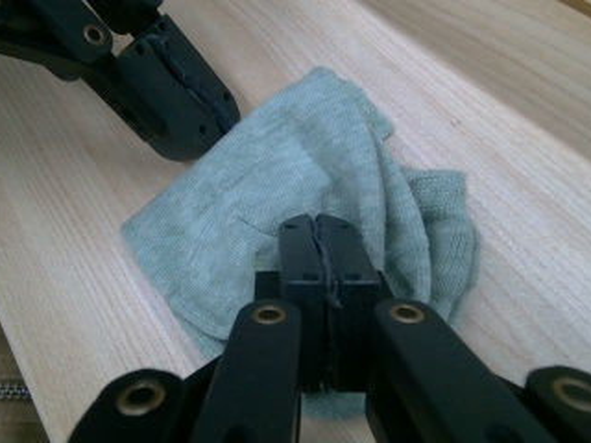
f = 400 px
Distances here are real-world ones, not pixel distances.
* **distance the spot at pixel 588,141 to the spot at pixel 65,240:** 17.3 cm
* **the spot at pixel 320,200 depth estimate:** 9.8 cm
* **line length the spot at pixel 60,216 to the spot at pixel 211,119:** 7.0 cm
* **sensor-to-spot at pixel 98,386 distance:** 12.0 cm
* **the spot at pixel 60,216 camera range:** 14.4 cm
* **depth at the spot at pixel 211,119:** 12.6 cm
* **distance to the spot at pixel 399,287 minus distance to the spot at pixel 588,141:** -2.8 cm
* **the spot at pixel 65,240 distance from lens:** 14.0 cm
